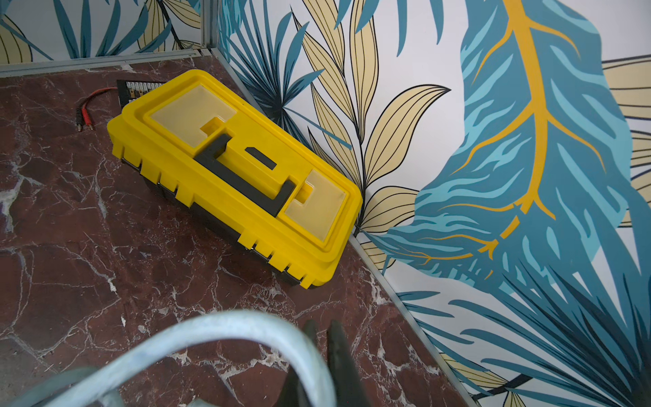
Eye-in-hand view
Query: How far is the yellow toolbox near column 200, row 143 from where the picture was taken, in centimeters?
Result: Estimated at 31.2 cm.
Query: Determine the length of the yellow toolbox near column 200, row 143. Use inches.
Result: I make the yellow toolbox near column 200, row 143 about 13.1 in.
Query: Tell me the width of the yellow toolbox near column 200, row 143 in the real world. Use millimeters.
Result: That'd be about 169 mm.
